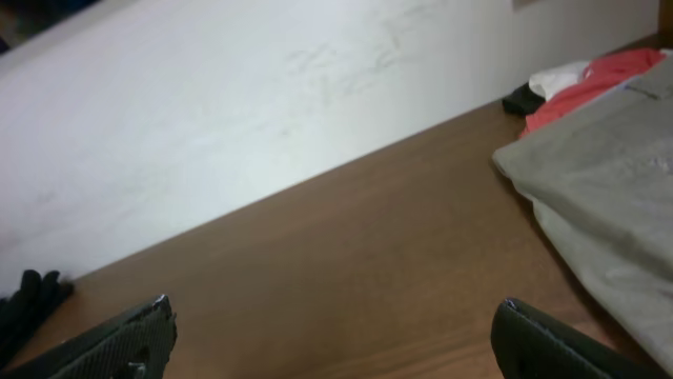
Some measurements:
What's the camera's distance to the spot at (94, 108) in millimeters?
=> 577
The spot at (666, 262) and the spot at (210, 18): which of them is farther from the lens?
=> spot at (210, 18)
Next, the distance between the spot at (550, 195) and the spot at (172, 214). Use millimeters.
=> 630
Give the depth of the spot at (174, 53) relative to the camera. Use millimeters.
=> 549
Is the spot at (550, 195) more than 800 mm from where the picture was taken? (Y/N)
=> N.
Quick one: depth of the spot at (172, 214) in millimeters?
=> 671
